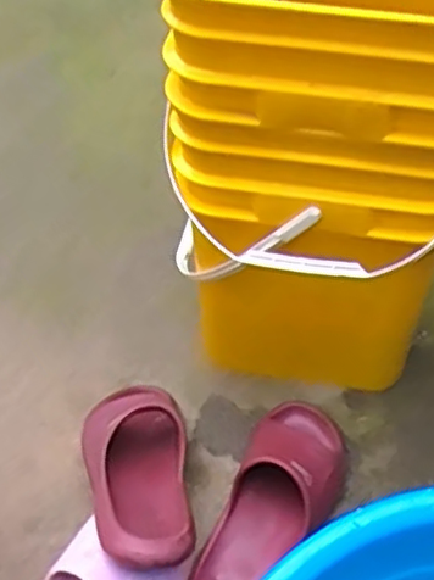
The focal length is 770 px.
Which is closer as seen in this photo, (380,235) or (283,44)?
(283,44)

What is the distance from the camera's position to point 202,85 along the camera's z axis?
629 mm

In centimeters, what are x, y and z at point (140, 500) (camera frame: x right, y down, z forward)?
(-7.0, 19.6, 72.8)

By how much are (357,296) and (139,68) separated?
0.677 m

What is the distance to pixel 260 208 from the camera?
69.3cm

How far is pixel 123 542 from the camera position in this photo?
65.3cm

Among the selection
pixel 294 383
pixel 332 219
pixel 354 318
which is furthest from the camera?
pixel 294 383

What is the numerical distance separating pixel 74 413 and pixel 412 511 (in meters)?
0.401

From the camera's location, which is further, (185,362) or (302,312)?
(185,362)

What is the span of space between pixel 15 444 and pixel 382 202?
46.7 centimetres

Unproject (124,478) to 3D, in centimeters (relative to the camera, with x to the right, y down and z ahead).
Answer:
(-8.6, 17.7, 73.6)

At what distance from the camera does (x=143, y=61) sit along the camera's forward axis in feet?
4.163

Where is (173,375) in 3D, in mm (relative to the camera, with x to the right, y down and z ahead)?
(-50, 100, 905)

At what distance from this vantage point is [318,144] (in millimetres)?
631

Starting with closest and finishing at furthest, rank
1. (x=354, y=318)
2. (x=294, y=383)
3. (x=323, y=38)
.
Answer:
(x=323, y=38) < (x=354, y=318) < (x=294, y=383)

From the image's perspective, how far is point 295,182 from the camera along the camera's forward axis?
2.187 ft

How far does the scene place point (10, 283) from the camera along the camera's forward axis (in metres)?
1.026

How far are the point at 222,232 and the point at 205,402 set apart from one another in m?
0.243

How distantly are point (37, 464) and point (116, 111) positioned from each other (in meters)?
0.630

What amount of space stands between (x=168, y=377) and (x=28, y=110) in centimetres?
57.5

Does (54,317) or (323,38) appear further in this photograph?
(54,317)

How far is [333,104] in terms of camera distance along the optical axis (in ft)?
1.962

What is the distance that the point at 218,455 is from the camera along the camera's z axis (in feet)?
2.742
